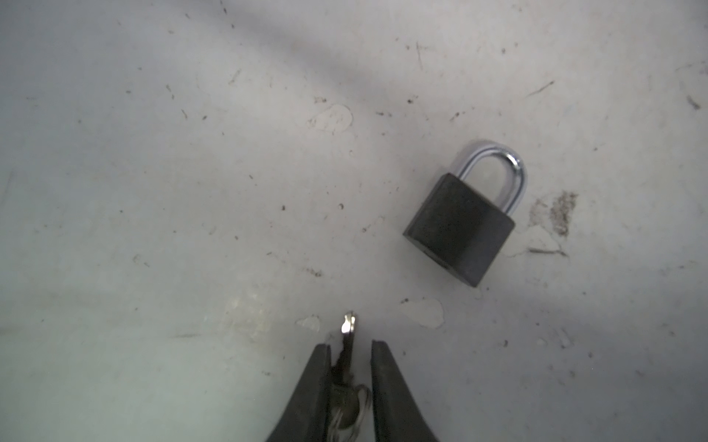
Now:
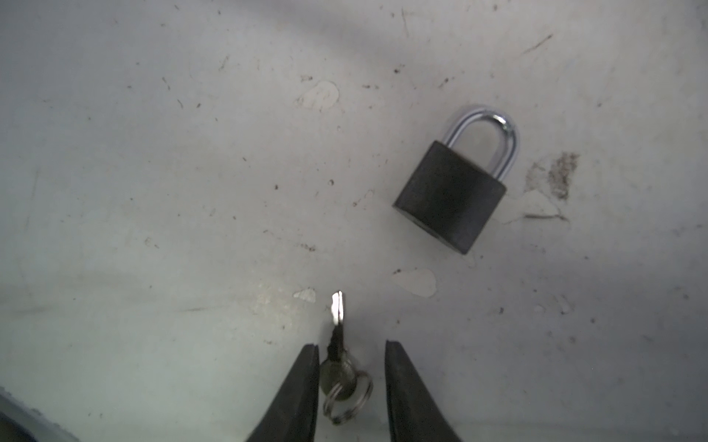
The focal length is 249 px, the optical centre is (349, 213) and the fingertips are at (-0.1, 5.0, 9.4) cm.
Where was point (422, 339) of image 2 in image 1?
[428, 372]
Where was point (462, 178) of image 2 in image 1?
[474, 211]
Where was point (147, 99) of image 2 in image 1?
[148, 106]
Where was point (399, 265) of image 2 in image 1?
[407, 294]
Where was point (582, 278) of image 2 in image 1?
[580, 312]
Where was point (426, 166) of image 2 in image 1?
[440, 198]
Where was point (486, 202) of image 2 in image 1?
[496, 236]
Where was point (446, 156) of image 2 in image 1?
[460, 189]
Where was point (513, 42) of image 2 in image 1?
[519, 84]
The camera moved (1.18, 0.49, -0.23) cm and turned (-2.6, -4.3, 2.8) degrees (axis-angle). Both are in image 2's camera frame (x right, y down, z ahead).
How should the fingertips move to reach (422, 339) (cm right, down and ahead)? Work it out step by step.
Same point in image 1: (428, 372)
Lens distortion: small
Without the rotation = (428, 372) rotated by (2.6, 4.3, -2.8) degrees = (454, 356)
Disparity in x = 454 - 422 = 32 px
Pixels from centre = 454 - 349 = 105 px
Depth = (focal length * move right - pixels from centre * move ahead) / disparity = (249 * 1.18 - 105 * (-0.23)) / 32 = (293.82 - (-24.15)) / 32 = 317.97 / 32 = 9.9 cm
Right of the camera: about 2.9 cm
Down from the camera: about 4.7 cm
Offset = (right, down, depth) - fingertips = (2.9, 4.7, 9.9) - (-0.1, 5.0, 9.4) = (3.0, -0.3, 0.5) cm
Between the fingers? maybe
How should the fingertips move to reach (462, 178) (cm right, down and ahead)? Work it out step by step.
Same point in image 1: (474, 211)
Lens distortion: small
Without the rotation = (474, 211) rotated by (2.6, 4.3, -2.8) degrees = (498, 193)
Disparity in x = 498 - 462 = 36 px
Pixels from centre = 498 - 349 = 149 px
Depth = (focal length * move right - pixels from centre * move ahead) / disparity = (249 * 1.18 - 149 * (-0.23)) / 36 = (293.82 - (-34.27)) / 36 = 328.09 / 36 = 9.1 cm
Right of the camera = (x - centre x) * depth / focal length = (462 - 349) * 9.1 / 249 = 4.1 cm
Down from the camera = (y - centre y) * depth / focal length = (178 - 213) * 9.1 / 249 = -1.3 cm
Offset = (right, down, depth) - fingertips = (4.1, -1.3, 9.1) - (-0.1, 5.0, 9.4) = (4.2, -6.3, -0.3) cm
Between the fingers? no
